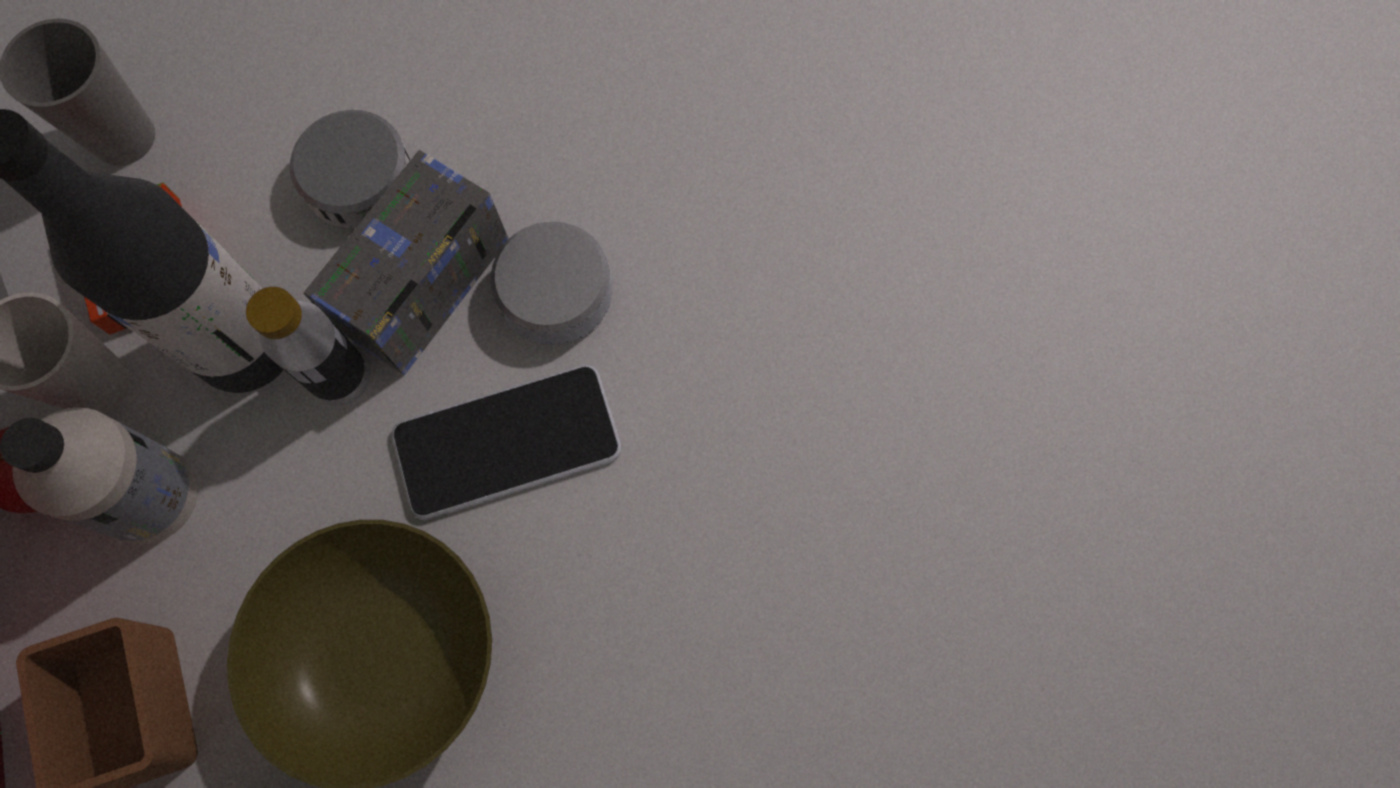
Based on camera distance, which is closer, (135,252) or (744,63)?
(135,252)

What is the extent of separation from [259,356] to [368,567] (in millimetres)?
165

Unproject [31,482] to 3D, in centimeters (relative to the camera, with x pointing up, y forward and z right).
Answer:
(-5.3, 68.7, -39.8)

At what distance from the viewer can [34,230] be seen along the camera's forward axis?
87.2 cm

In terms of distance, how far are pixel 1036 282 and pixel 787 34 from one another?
0.277 meters

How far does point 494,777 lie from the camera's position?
0.754 m

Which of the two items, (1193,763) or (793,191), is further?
(793,191)

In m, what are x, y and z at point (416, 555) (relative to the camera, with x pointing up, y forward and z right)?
(-0.108, 0.771, -0.189)

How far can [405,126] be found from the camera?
893 mm

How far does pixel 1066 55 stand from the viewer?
0.903 metres

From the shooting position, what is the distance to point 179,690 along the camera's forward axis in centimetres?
76.4

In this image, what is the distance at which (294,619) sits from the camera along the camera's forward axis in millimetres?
769

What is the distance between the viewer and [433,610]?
30.72 inches

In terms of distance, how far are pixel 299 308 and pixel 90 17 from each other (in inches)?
15.99

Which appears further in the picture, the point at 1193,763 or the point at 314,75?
the point at 314,75

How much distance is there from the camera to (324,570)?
2.535ft

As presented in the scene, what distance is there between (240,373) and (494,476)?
189mm
